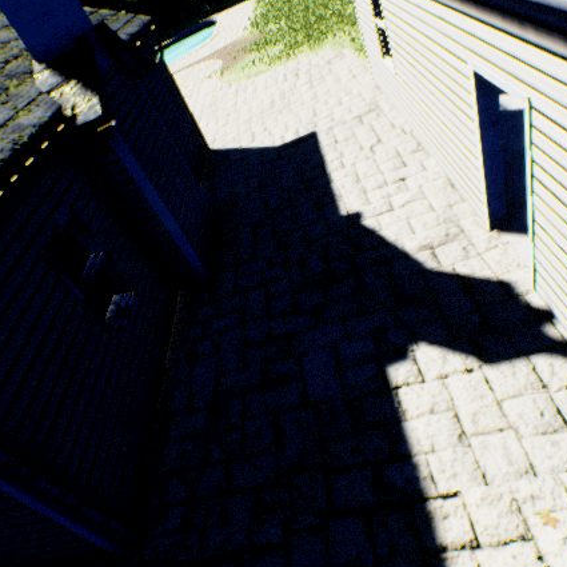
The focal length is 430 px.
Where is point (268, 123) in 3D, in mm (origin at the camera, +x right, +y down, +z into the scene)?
(-458, -4448, 11703)

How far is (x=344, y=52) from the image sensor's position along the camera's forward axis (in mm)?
13583

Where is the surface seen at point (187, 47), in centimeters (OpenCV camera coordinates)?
(-776, -1885, 3289)

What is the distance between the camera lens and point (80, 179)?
5.54m

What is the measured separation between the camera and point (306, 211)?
7.83 m

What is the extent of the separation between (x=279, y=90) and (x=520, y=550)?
42.8ft

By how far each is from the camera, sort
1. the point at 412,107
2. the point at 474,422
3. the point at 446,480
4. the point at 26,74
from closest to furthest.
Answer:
the point at 446,480 → the point at 474,422 → the point at 26,74 → the point at 412,107

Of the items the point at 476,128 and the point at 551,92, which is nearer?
the point at 551,92

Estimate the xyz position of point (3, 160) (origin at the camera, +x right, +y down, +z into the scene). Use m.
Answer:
(-2.78, -1.22, 3.94)

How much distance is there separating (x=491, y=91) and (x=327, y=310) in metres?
3.12

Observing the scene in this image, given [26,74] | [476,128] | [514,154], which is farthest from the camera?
[514,154]

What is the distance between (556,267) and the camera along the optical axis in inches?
166

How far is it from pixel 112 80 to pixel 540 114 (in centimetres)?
546

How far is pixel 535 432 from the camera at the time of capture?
398 centimetres

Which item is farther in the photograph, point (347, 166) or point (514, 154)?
point (347, 166)

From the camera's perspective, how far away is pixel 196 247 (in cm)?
728

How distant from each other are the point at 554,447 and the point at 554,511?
0.52 metres

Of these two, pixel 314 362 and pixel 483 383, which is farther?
pixel 314 362

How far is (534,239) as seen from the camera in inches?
177

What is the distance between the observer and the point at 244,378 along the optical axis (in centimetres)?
554

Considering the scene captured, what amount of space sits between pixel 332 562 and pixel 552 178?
12.1ft

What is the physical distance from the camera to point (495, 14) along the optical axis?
3.63 meters

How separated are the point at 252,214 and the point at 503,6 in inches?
220
